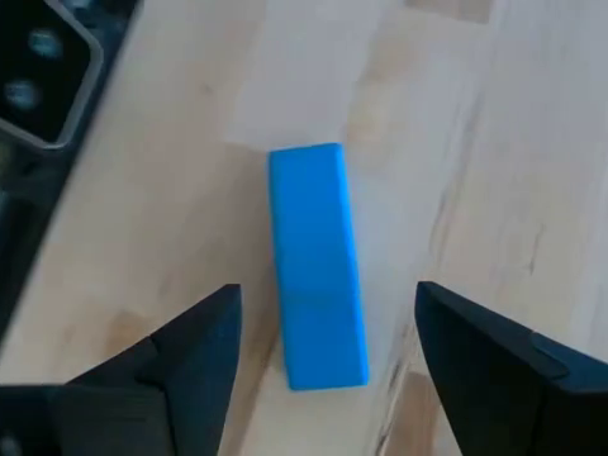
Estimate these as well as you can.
The blue bar block at pixel x=317, y=264 — how long is it? Round it.
3 inches.
what is distance of the blue bar block at pixel x=317, y=264 to the camera
Round it.
5 inches.
How wide does the hand have to open to take the blue bar block at pixel x=317, y=264? Round it.
1 inch.
